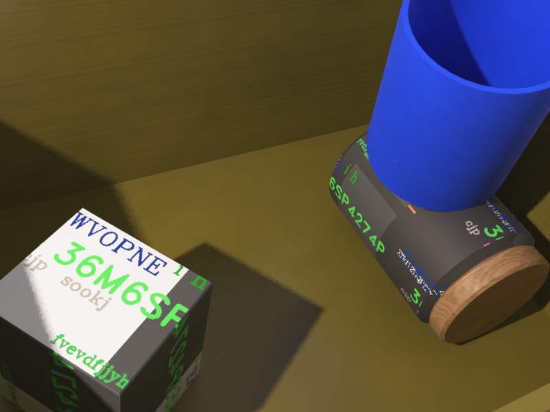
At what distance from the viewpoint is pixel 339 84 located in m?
0.515

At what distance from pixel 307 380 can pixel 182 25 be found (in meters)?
0.228

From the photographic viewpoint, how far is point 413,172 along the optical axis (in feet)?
1.218

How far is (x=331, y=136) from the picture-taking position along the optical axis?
553mm

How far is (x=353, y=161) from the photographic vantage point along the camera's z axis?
43.9 cm

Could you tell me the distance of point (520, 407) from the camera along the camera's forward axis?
21.7 centimetres

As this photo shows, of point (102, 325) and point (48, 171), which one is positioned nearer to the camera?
point (102, 325)

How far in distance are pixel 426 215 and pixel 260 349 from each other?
0.129 m

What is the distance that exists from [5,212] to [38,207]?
2.1cm

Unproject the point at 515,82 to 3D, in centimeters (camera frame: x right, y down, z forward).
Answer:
(14.0, -7.2, 38.8)

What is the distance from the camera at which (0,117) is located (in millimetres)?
393

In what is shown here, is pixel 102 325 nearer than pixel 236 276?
Yes

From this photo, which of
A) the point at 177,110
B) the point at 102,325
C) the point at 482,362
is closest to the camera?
the point at 102,325

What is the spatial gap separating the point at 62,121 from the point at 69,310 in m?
0.157

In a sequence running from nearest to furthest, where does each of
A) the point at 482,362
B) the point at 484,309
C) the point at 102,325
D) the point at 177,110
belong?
the point at 102,325
the point at 484,309
the point at 482,362
the point at 177,110

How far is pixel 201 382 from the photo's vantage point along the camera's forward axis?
38.7cm

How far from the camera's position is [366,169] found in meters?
0.431

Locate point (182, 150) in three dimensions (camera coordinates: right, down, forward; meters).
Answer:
(-0.067, -0.041, 0.486)

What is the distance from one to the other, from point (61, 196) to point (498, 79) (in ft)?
0.974

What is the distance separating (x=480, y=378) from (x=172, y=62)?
10.93 inches

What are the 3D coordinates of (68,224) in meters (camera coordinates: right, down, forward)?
(-0.103, 0.009, 0.333)

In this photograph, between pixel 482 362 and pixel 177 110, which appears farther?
pixel 177 110

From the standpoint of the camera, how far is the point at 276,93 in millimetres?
490
